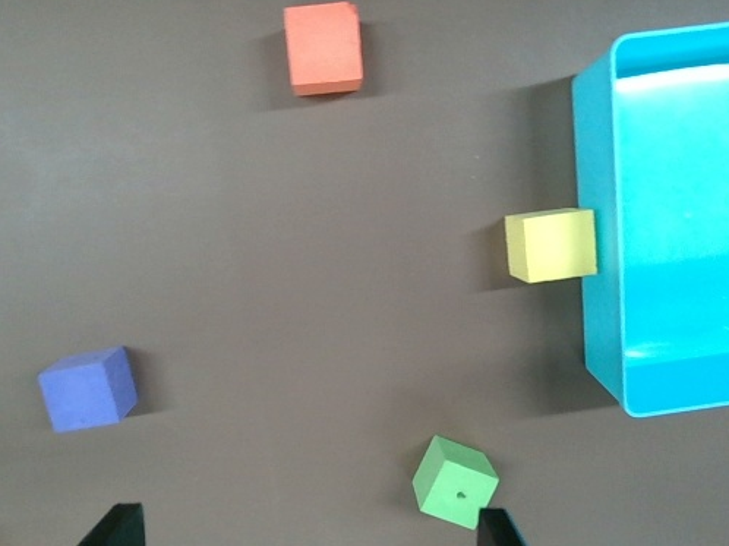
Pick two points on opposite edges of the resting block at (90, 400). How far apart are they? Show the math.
Real span ≈ 7.2 cm
Edges: (79, 354), (97, 425)
Span in pixels = √((97 - 79)² + (425 - 354)²) = 73 px
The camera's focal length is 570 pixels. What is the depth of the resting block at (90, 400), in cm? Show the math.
Distance from the camera = focal length · real span / span in pixels = 570 · 7.2 / 73 = 56.2 cm
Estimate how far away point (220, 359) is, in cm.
58.3
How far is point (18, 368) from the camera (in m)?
0.578
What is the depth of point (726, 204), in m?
0.565
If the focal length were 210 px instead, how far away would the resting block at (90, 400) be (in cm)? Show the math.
Distance from the camera = focal length · real span / span in pixels = 210 · 7.2 / 73 = 20.7 cm
